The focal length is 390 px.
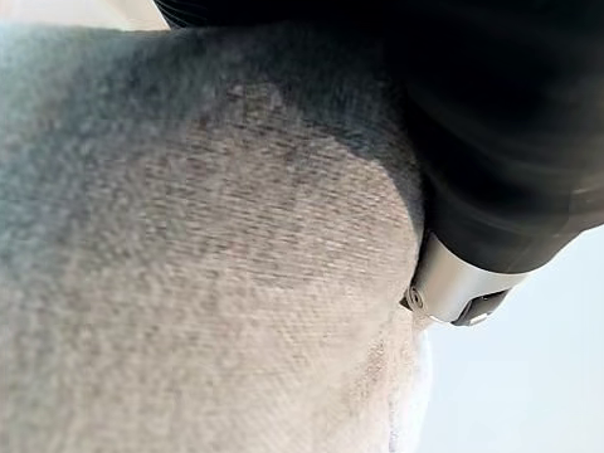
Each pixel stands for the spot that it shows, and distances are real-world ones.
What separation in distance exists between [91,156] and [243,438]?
52 mm

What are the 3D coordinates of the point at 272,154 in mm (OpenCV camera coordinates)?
(-5, -12, 65)

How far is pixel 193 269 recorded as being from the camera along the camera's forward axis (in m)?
0.06

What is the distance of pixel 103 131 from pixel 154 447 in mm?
49

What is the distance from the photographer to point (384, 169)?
0.205 feet

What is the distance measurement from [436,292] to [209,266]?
4.9cm

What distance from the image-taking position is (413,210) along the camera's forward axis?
65 mm

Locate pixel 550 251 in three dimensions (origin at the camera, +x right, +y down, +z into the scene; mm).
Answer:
(43, 4, 65)

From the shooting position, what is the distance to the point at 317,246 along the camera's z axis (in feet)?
0.21

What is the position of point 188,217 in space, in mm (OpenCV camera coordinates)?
(-18, -1, 63)

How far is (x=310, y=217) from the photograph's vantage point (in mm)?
64

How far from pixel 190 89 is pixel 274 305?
3.8cm

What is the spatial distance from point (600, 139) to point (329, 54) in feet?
0.14

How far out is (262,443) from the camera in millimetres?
69

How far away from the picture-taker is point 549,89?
0.05 m

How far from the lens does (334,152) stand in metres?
0.06

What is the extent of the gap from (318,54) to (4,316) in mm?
60

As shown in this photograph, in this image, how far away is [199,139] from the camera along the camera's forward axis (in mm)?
66
